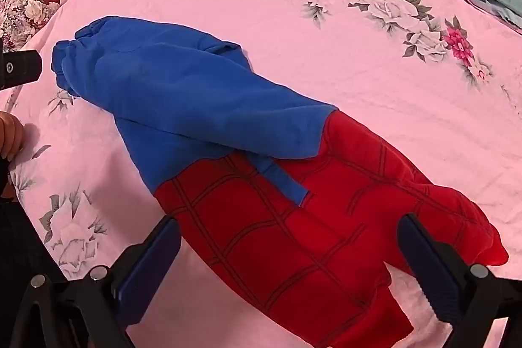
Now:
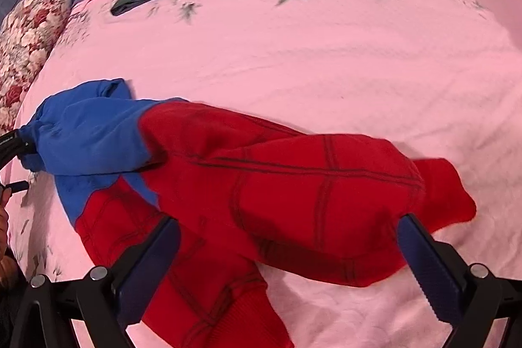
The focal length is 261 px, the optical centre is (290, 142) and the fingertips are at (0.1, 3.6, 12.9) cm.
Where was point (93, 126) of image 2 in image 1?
[215, 88]
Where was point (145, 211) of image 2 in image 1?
[283, 203]
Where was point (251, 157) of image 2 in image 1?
[429, 193]
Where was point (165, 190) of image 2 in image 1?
[323, 191]
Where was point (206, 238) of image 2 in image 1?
[354, 243]
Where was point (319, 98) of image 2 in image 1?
[429, 154]
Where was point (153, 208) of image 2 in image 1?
[290, 202]
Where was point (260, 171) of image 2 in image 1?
[430, 205]
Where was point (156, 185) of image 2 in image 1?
[310, 183]
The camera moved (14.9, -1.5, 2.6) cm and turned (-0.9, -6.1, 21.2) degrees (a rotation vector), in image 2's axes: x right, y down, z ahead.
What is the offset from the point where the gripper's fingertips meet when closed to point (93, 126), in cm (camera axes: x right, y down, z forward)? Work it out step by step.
Same point in image 1: (215, 88)
Lens distortion: too large to triangulate
Depth by eye ≈ 21.3 cm
Right of the camera ≈ -20.5 cm
Down from the camera ≈ -1.7 cm
From the fingertips = (right, down, depth) − fingertips = (-20.5, -1.7, 21.3) − (0.1, 3.6, 12.9) = (-20.6, -5.3, 8.4) cm
If I closed now, would that point be between the fingertips? no
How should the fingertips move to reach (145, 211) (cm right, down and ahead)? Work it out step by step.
Same point in image 1: (283, 203)
Lens distortion: too large to triangulate
Depth by eye ≈ 18.3 cm
Right of the camera ≈ -11.8 cm
Down from the camera ≈ 5.6 cm
From the fingertips = (right, down, depth) − fingertips = (-11.8, 5.6, 18.3) − (0.1, 3.6, 12.9) = (-11.9, 2.0, 5.4) cm
If I closed now, would that point be between the fingertips? no
